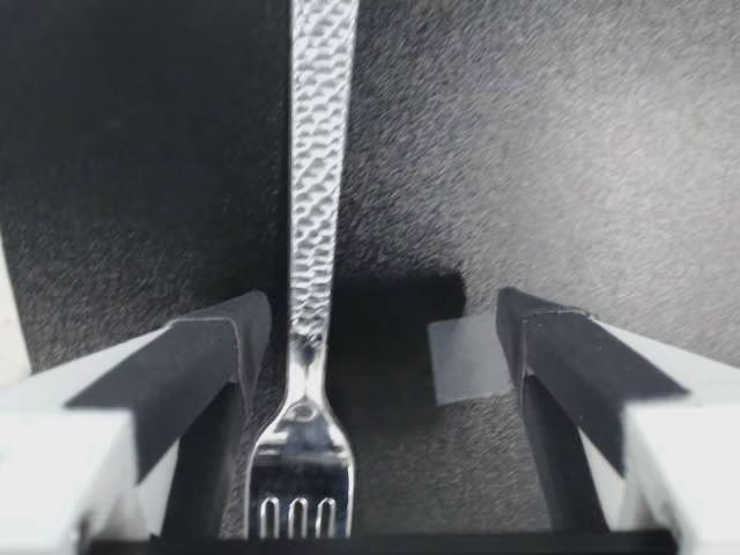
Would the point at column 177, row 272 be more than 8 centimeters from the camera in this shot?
yes

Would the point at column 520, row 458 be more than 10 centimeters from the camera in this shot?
yes

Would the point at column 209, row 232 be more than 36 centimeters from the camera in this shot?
no

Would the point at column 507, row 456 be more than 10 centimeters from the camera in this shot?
yes

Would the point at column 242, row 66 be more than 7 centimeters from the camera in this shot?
yes

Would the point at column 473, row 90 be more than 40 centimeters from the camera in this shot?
no

